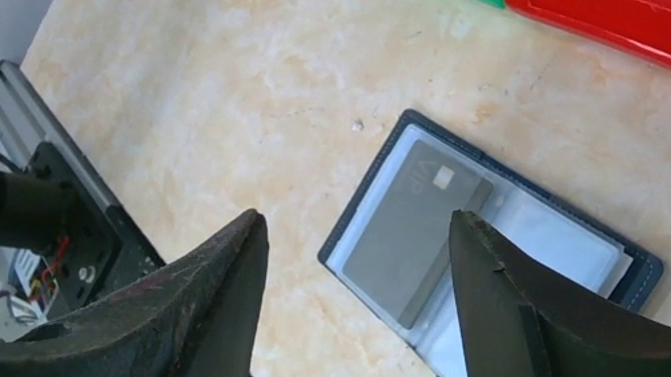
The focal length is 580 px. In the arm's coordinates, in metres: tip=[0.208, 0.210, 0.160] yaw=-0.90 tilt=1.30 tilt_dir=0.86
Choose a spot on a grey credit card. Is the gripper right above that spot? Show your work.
Grey credit card: at (397, 263)
Where the gripper would land: (549, 284)
Gap right in the image ~ -0.075 m
Gap up in the image ~ 0.016 m
Image right, in the arm's axes = (cos(yaw), sin(yaw)) = (cos(-0.90), sin(-0.90)) = (0.622, -0.783)
Image up, in the arm's axes = (-sin(yaw), cos(yaw)) = (0.783, 0.622)
Move = gap right * image right + gap up * image up = -0.075 * (0.622, -0.783) + 0.016 * (0.783, 0.622) = (-0.034, 0.069) m
Target = tip + move = (0.208, 0.210) + (-0.034, 0.069) = (0.174, 0.279) m
Distance to move = sqrt((-0.034)**2 + 0.069**2) = 0.077 m
Lined up (within 0.02 m)? 0.077 >= 0.02, so no
